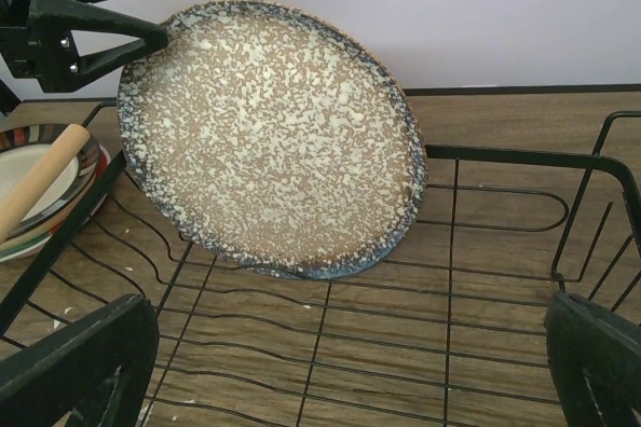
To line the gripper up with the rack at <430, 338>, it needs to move 7.6 cm right.
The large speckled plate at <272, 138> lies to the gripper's left.
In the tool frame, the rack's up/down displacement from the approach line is 23.5 cm down.
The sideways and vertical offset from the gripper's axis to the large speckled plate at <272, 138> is 6.5 cm left and 5.6 cm down.
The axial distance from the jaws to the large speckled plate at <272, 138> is 26.0 cm.
